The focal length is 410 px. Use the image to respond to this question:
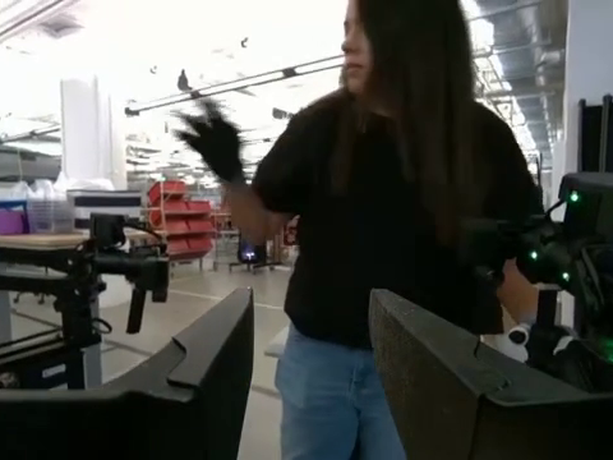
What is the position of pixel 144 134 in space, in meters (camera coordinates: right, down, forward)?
(-2.095, -1.231, 5.215)

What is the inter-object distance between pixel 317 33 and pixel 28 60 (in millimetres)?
3250

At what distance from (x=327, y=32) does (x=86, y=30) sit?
2529 mm

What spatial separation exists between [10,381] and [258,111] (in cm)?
482.1

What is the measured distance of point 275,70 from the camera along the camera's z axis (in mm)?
4846

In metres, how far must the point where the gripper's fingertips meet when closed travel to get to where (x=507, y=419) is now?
0.060

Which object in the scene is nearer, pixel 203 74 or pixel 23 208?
pixel 23 208

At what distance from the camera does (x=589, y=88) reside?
280.0 cm

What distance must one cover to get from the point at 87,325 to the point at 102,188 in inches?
79.42

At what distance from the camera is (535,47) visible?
417.4cm

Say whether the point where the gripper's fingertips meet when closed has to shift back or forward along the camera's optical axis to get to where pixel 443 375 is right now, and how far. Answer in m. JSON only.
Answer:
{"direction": "back", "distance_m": 0.040}

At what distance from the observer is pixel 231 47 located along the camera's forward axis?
4622 mm

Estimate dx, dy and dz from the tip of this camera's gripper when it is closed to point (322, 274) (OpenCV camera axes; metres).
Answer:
(0.028, 0.065, 0.697)

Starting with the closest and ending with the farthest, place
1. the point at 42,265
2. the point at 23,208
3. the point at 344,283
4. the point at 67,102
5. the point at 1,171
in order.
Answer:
the point at 344,283
the point at 42,265
the point at 23,208
the point at 67,102
the point at 1,171

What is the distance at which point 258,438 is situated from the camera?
1.999 metres

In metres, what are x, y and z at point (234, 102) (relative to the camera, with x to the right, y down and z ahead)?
(-0.916, -1.601, 5.175)

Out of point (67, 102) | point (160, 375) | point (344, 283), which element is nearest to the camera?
point (160, 375)

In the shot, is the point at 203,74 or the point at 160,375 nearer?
the point at 160,375

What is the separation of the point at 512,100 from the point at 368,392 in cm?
439.9

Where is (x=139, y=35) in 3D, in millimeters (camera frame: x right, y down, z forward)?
(-1788, -2088, 4305)

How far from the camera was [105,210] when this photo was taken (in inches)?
101.38

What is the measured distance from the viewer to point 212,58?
479.8 cm

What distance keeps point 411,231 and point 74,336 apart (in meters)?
0.718

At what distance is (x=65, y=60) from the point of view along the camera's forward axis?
422.5 centimetres

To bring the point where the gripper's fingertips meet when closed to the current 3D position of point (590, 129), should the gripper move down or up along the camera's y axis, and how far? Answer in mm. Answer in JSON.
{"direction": "up", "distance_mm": 664}

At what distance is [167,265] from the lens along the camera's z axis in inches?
34.50

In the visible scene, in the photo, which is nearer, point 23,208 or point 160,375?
point 160,375
